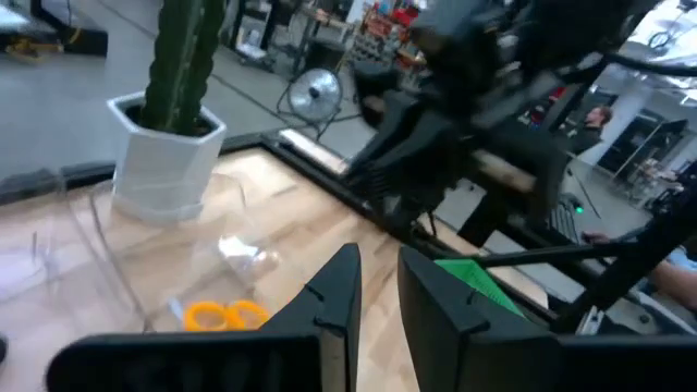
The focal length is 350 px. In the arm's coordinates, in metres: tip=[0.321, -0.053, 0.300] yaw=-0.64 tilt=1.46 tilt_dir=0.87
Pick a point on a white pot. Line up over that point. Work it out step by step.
White pot: pixel (166, 161)
Where the gripper would land: below the picture
Gap right in the picture ≈ -0.171 m
Gap up in the picture ≈ 0.325 m
Picture right, in the arm's axes = (cos(yaw), sin(yaw)) = (cos(-0.64), sin(-0.64)) = (0.802, -0.597)
Picture up, in the arm's axes = (-sin(yaw), cos(yaw)) = (0.597, 0.802)
Move = gap right × picture right + gap up × picture up = -0.171 × (0.802, -0.597) + 0.325 × (0.597, 0.802) = (0.057, 0.363) m
Target = tip + move = (0.321, -0.053) + (0.057, 0.363) = (0.378, 0.310) m
Distance to move = √(0.057² + 0.363²) = 0.367 m
Already lined up (within 0.02 m)? 0.367 ≥ 0.02, so no
